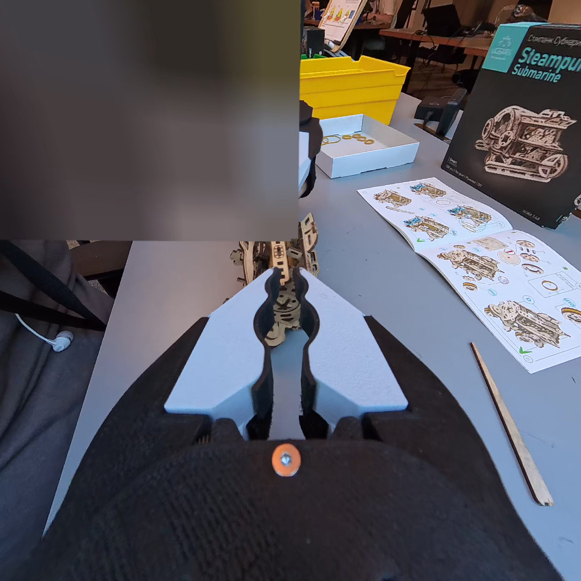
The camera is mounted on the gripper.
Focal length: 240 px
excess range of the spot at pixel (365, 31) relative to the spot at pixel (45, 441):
301.4 cm
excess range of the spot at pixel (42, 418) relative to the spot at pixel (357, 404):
12.9 cm
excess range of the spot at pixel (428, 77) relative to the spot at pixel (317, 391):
393.8 cm
